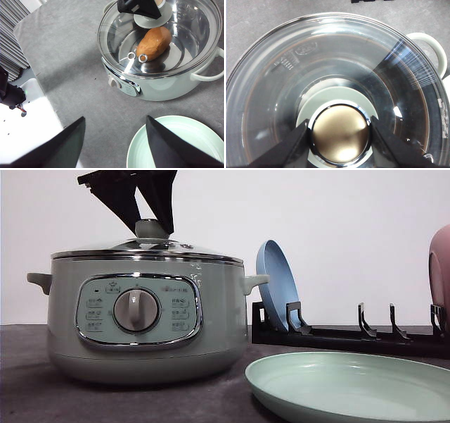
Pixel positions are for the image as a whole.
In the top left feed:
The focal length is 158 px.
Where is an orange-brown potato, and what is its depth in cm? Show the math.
Position in the image: (154, 42)
Endpoints: (144, 37), (162, 53)
Apparent size = √((162 - 144)² + (53 - 37)²) = 24 px
True size ≈ 5.8 cm
Depth = focal length · true size / apparent size = 158 · 5.8 / 24 = 38.2 cm
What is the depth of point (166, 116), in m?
0.35
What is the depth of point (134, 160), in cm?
34.3
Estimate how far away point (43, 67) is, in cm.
54.6
